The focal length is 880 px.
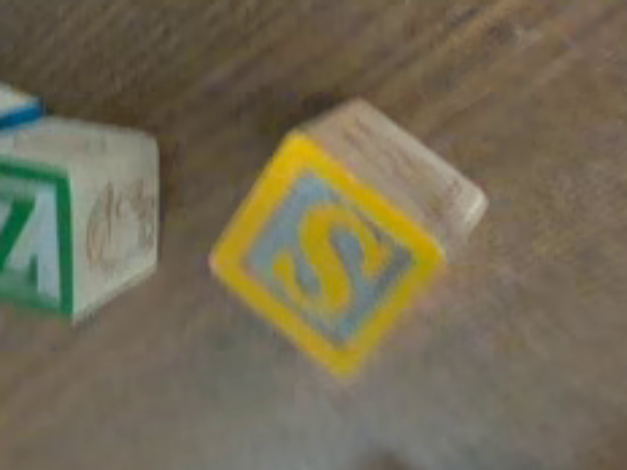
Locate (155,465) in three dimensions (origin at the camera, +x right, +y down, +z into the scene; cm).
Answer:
(-3.8, 5.5, 21.6)

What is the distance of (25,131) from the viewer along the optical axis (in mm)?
180

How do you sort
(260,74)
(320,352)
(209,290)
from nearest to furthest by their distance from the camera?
(320,352) < (260,74) < (209,290)

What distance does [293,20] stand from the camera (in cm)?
16.8

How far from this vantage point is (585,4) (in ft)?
0.48

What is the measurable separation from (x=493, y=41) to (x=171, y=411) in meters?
0.11

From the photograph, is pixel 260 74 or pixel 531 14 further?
pixel 260 74

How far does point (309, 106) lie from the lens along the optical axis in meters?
0.17

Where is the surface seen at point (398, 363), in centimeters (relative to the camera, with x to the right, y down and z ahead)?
(1.7, 2.5, 18.2)

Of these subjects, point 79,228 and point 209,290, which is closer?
point 79,228

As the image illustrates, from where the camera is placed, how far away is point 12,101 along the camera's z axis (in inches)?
7.37

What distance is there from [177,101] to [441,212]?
6.6 centimetres

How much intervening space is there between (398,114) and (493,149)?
1.9 cm

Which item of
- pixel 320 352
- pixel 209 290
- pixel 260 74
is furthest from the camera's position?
pixel 209 290

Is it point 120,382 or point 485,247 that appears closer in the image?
point 485,247

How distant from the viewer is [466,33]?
156 mm

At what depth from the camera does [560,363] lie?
0.17 metres

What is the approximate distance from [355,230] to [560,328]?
2.00 inches

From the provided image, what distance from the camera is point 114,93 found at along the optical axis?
0.19 metres

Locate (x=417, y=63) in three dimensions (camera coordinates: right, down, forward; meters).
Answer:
(0.019, -0.032, 0.161)

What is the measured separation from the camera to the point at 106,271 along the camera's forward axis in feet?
0.57
